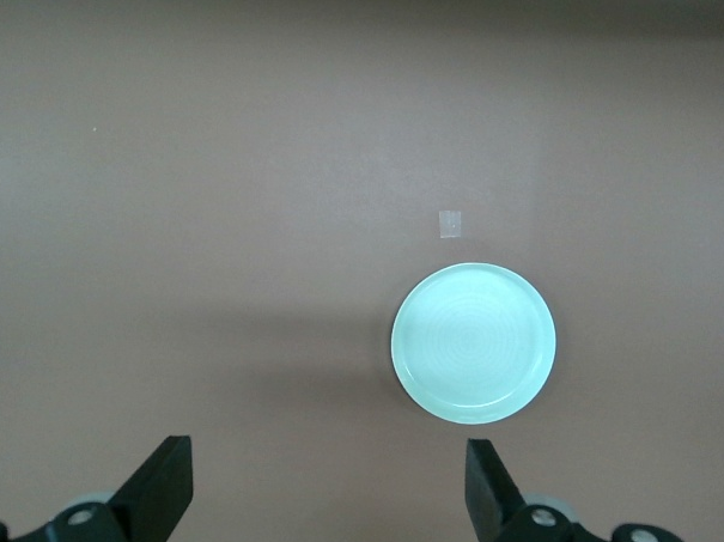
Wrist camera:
- point (223,525) further than 100 cm from cam
Answer yes or no.
= No.
- Find the real distance, not the image one, between point (719,516) and point (685,156). Measure in cm. Roughly is fine. Digits only.
= 42
- What's the distance between point (223,525) and point (547,413)? Measure in cm. Roughly is fine. Digits only.
= 41
